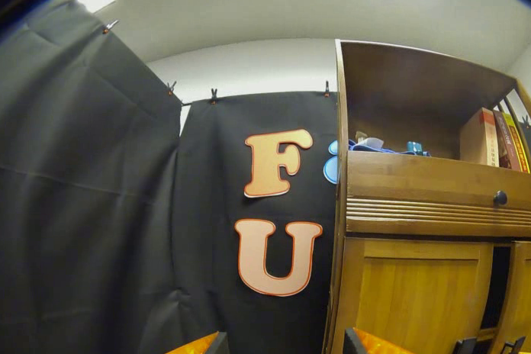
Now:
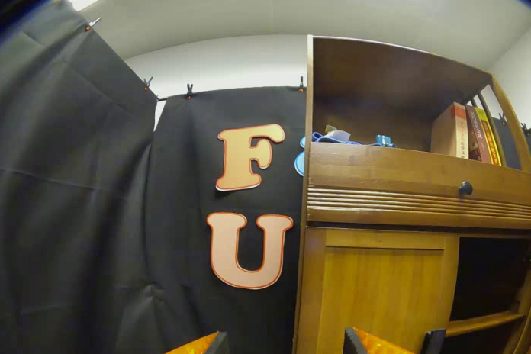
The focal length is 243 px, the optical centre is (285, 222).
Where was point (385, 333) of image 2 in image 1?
[417, 342]
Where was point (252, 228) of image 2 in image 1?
[281, 235]
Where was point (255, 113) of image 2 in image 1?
[282, 118]
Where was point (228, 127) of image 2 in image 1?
[255, 132]
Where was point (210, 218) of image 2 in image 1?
[238, 225]
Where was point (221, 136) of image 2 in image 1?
[248, 141]
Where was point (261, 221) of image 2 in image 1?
[290, 228]
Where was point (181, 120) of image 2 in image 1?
[207, 125]
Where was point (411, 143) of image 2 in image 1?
[441, 149]
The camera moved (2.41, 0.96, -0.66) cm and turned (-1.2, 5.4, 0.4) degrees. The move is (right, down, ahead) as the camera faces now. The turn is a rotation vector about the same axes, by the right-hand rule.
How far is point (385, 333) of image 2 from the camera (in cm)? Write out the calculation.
Same point in image 1: (417, 342)
Lens distortion: too large to triangulate
Estimated depth ≈ 35.9 cm
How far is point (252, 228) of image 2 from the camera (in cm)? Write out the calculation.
Same point in image 1: (281, 235)
Lens distortion: small
Without the rotation = (281, 235) rotated by (1.2, -5.4, -0.4) degrees = (258, 230)
Disparity in x = 258 - 252 = 6 px, too small to triangulate
Estimated depth ≈ 89.5 cm
